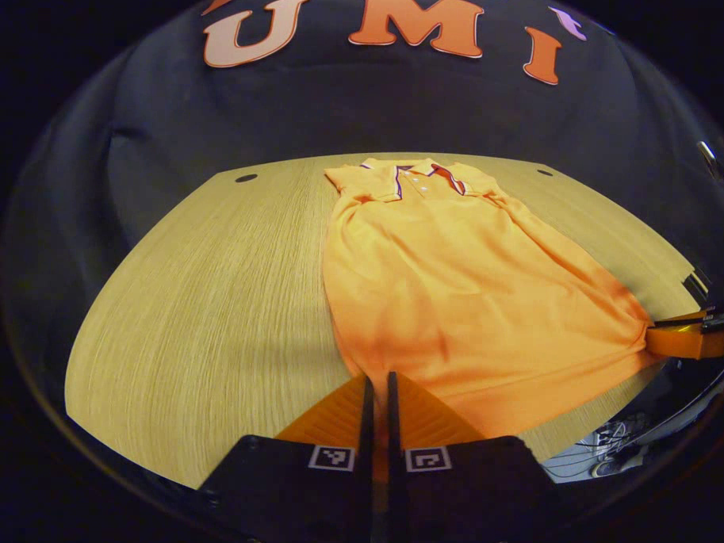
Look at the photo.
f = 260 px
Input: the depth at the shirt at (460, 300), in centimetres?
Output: Close to 20.0 cm.
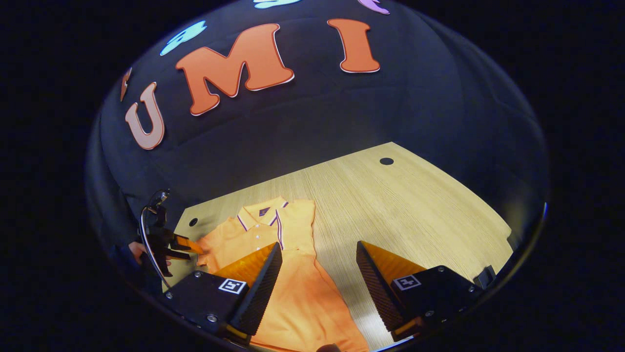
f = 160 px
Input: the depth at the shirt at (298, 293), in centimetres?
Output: Close to 22.0 cm.
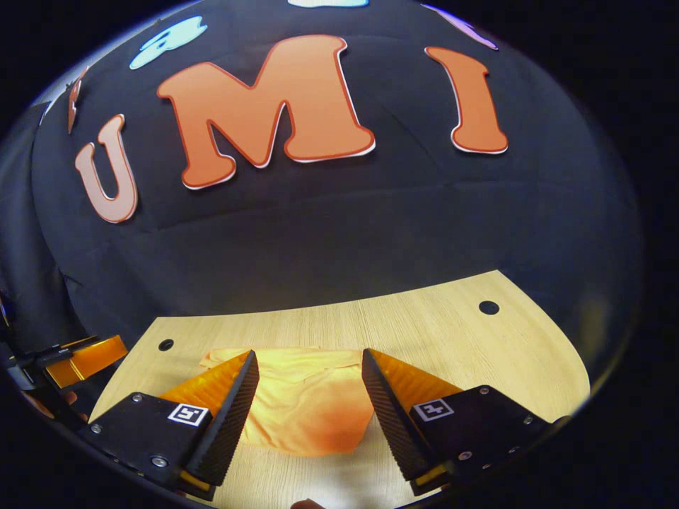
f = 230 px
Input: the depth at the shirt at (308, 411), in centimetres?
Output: Close to 26.8 cm.
